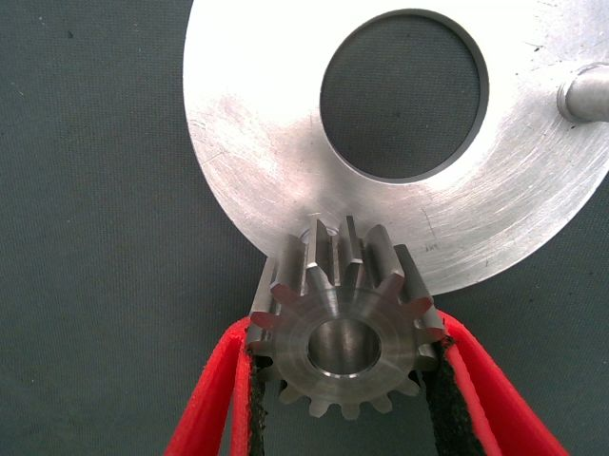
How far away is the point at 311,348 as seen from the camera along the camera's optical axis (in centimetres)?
8.0

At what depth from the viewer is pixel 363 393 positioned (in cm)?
8.0

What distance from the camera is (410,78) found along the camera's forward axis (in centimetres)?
11.6

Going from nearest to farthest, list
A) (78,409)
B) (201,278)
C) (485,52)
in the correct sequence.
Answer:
1. (485,52)
2. (201,278)
3. (78,409)

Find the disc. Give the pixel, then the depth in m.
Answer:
(285, 142), 0.119 m

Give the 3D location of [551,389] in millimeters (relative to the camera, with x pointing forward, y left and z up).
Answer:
(152, -102, -65)

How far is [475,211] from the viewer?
123 mm

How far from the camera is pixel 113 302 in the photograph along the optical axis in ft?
0.492

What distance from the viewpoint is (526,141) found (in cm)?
11.4

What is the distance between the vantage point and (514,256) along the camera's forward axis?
0.126 metres

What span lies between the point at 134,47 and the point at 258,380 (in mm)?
109

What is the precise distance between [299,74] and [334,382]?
88 mm

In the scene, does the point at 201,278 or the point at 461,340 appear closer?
the point at 461,340

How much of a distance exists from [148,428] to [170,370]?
38 millimetres

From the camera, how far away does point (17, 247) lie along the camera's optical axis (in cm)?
14.4

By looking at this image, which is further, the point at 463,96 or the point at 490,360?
the point at 463,96

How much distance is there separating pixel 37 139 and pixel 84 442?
0.472ft

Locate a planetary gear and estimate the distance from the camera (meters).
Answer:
[343, 328], 0.081 meters

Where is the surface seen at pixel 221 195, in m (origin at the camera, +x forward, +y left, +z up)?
(0.127, 0.030, 0.014)
